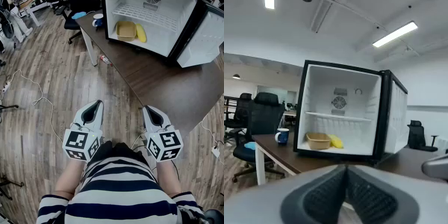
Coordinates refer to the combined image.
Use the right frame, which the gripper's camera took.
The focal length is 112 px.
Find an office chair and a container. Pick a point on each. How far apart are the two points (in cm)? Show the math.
Office chair: pixel (264, 125), depth: about 135.7 cm
Container: pixel (319, 141), depth: about 52.1 cm
Difference across the image: about 97.6 cm
Depth difference = 135.7 - 52.1 = 83.6 cm
Distance = sqrt(difference across the image^2 + depth difference^2) = sqrt(97.6^2 + 83.6^2) = 128.5 cm
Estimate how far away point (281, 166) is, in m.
0.48
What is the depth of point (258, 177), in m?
0.69
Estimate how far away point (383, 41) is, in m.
2.49
